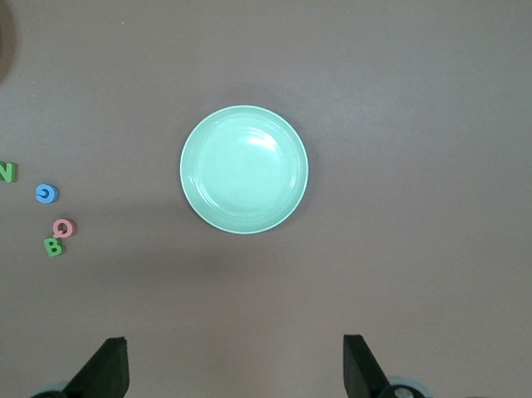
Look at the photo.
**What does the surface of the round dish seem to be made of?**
Smooth, shiny plastic or ceramic

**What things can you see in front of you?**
A mint plate and some colourful letters

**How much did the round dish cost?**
I can't tell its price from a photo.

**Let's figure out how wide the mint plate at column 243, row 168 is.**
198 millimeters

